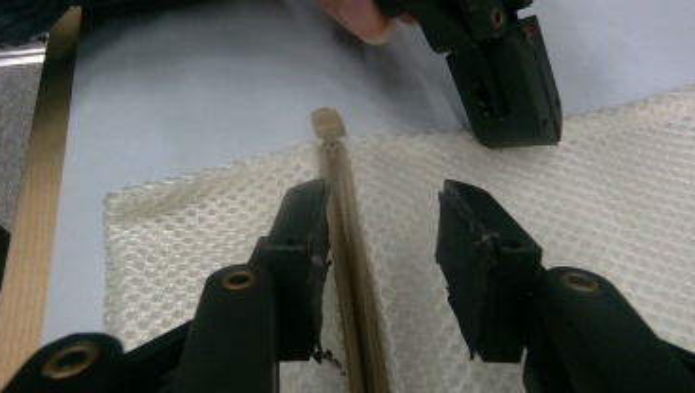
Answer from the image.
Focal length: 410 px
**Give me the depth of the spot at pixel (314, 239). In inches, please. Return JSON.**
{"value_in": 3.1}

**Which is at a greater distance from the camera, the spot at pixel (344, 136) or the spot at pixel (146, 225)? Return JSON.**
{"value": "spot at pixel (344, 136)"}

**Depth reading at the spot at pixel (178, 174) in inches? Return JSON.**
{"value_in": 5.7}

**distance the spot at pixel (178, 174) and the spot at pixel (646, 303)
In inches, please. Return JSON.**
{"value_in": 6.2}

**How far does the spot at pixel (227, 223) lie from the point of view of this shot in inches? Return JSON.**
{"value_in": 5.1}

**Need depth of the spot at pixel (346, 95) from the camera. In inches, please. Return JSON.**
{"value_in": 6.5}

**How far back from the lens is the spot at pixel (646, 303) in inches? Return JSON.**
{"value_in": 4.9}

**Checking: how far is the spot at pixel (314, 239) from the spot at pixel (146, 225) in inches? Return JSON.**
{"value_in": 3.0}

